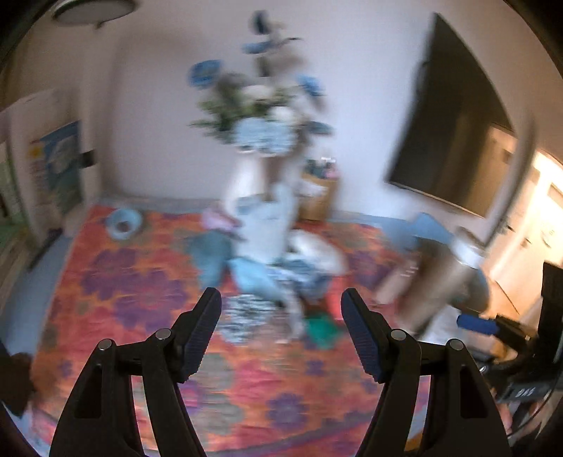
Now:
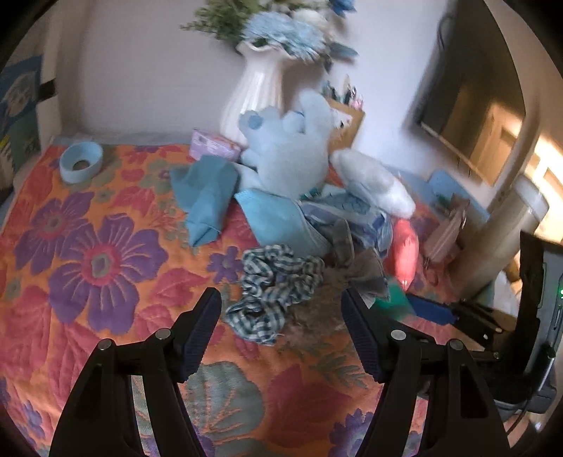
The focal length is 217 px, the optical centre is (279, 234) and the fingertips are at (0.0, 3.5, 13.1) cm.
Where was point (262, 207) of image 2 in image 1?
[246, 270]
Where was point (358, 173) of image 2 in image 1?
[303, 250]
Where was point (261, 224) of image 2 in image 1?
[246, 281]
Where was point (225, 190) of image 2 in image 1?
[224, 257]
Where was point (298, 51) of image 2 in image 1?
[274, 151]
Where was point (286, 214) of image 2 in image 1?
[261, 275]
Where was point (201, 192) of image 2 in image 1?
[208, 256]
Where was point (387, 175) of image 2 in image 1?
[324, 249]
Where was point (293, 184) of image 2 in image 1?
[266, 256]
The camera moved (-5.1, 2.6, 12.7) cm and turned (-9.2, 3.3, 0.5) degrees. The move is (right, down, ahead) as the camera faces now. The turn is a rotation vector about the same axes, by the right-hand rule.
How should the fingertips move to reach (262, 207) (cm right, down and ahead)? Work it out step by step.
In image 1: (246, 270)
Lens distortion: small
With the camera's turn undone = (246, 270) rotated by (9.2, -3.3, -0.5) degrees = (234, 235)
Disparity in x = 234 - 262 = -28 px
Pixels from centre = 234 - 279 = -45 px
Depth = (focal length · move right - pixels from centre · move ahead) / disparity = (217 · (-5.1) - (-45) · 12.7) / (-28) = (-1106.7 - (-571.5)) / (-28) = -535.2 / (-28) = 19.1 cm
Right of the camera = (x - centre x) · depth / focal length = (262 - 279) · 19.1 / 217 = -1.5 cm
Down from the camera = (y - centre y) · depth / focal length = (207 - 234) · 19.1 / 217 = -2.4 cm
From the fingertips = (right, down, depth) - fingertips = (-1.5, -2.4, 19.1) - (0.0, 3.5, 13.1) = (-1.5, -5.9, 6.0) cm
Between the fingers? no
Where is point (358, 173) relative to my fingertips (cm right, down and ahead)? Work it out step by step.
In image 1: (303, 250)
Lens distortion: small
With the camera's turn undone = (303, 250) rotated by (9.2, -3.3, -0.5) degrees = (290, 215)
Disparity in x = 290 - 358 = -68 px
Pixels from centre = 290 - 279 = 11 px
Depth = (focal length · move right - pixels from centre · move ahead) / disparity = (217 · (-5.1) - 11 · 12.7) / (-68) = (-1106.7 - 139.7) / (-68) = -1246.4 / (-68) = 18.3 cm
Right of the camera ≈ 7.3 cm
Down from the camera ≈ -5.6 cm
From the fingertips = (right, down, depth) - fingertips = (7.3, -5.6, 18.3) - (0.0, 3.5, 13.1) = (7.3, -9.1, 5.2) cm
Between the fingers? no
